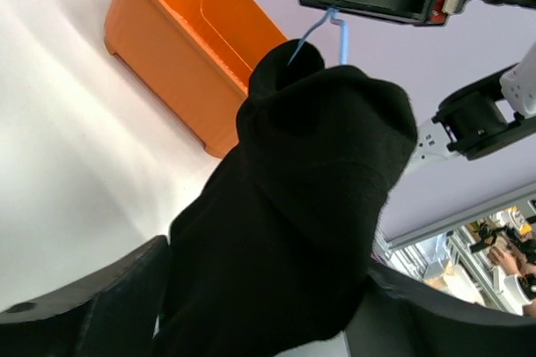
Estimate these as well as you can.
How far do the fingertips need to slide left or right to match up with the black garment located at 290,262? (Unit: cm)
Right: 1.6cm.

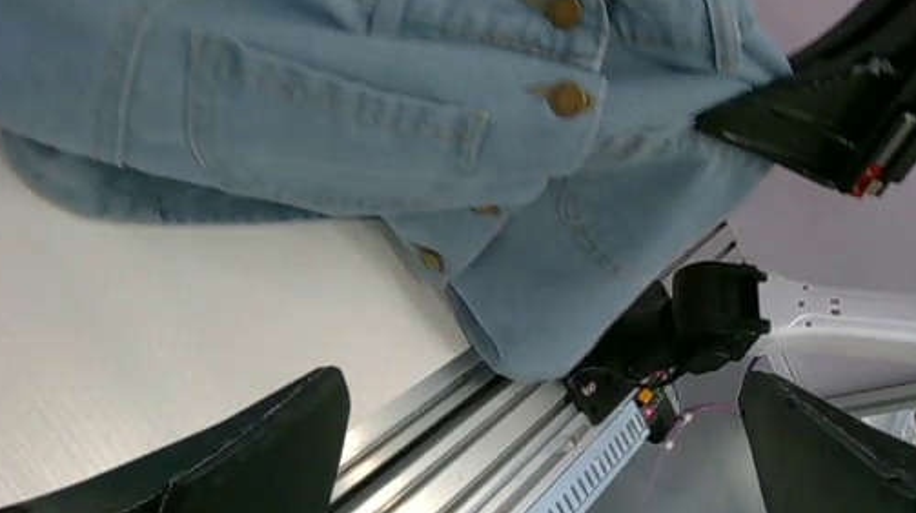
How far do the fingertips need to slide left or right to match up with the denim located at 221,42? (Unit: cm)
Left: 14.2cm.

